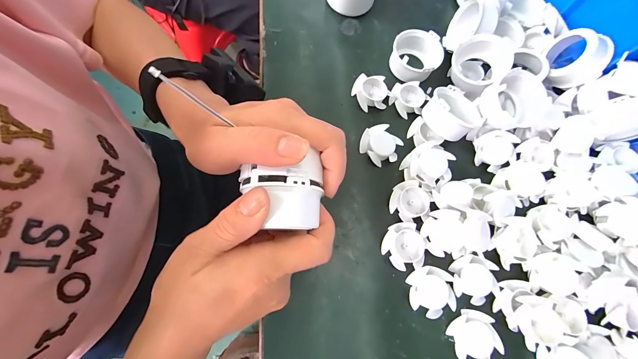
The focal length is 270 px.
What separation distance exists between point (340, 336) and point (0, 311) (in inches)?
8.80

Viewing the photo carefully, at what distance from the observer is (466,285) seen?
244 mm

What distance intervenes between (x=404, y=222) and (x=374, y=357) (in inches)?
4.50

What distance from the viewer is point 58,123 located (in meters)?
0.187

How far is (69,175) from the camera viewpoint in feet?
0.632

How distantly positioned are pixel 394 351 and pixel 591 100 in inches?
11.99

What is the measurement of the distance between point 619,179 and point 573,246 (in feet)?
0.264

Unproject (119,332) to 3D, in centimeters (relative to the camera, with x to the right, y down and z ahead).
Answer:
(-24.7, 19.0, 33.9)

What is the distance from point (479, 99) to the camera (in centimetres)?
27.4

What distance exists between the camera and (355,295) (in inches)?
9.26

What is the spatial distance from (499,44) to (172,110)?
319mm

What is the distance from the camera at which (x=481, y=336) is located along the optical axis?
22.6 cm

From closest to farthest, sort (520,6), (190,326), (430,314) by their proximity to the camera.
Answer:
(190,326), (430,314), (520,6)

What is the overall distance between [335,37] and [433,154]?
17.7cm

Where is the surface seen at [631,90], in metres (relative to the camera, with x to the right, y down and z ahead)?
(0.282, -0.080, 0.246)

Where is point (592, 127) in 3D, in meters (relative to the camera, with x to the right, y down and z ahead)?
(0.261, -0.049, 0.260)

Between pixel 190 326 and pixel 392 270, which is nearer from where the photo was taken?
pixel 190 326

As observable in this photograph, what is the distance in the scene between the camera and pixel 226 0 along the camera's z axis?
574mm

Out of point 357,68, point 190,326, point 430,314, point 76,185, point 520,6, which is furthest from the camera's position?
point 520,6

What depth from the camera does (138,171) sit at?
0.271 m

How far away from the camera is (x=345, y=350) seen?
0.733ft

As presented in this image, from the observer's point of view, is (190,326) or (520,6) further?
(520,6)

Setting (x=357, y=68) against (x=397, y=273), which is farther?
(x=357, y=68)
